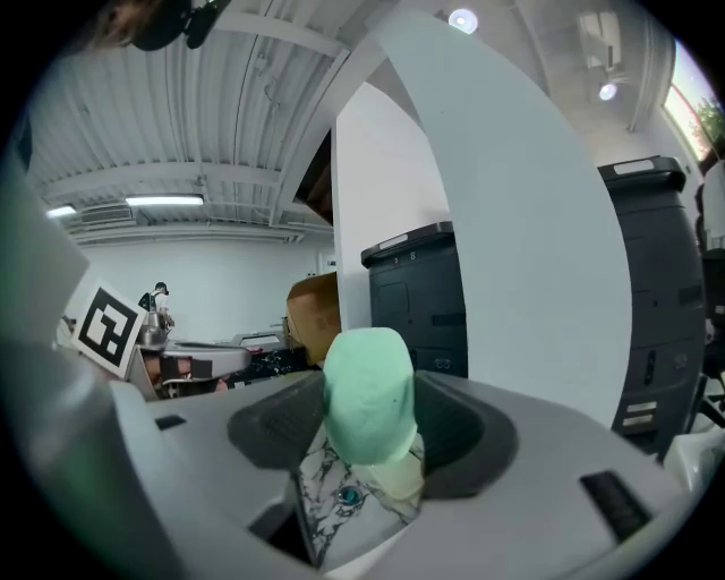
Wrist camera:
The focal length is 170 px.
[request] Distance from camera: which is greater, the soap at (368, 391) or the spot at (287, 165)?
[reply] spot at (287, 165)
[request] Distance from camera: which is greater, the spot at (283, 369) or the spot at (358, 403)?
[reply] spot at (283, 369)
[request] Distance from camera: which is greater, the spot at (318, 218) or the spot at (378, 358)?
[reply] spot at (318, 218)
[request] Distance from camera: which is greater, the spot at (286, 176) or the spot at (387, 146)?
[reply] spot at (286, 176)
[request] The soap at (368, 391) from the spot at (387, 146), distance? Report lengths in cm. Digits only.
[reply] 209.7
[request] What is the Euclidean distance between the spot at (283, 369) and the spot at (358, 403)? Report lengths in cm. Digits only.
[reply] 104.2
